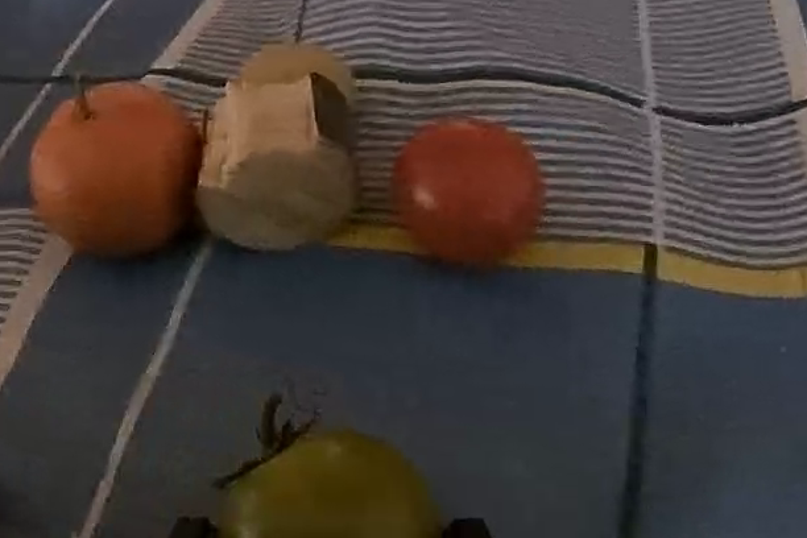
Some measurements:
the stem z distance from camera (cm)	16.3
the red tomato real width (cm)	3.0
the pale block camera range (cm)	15.5
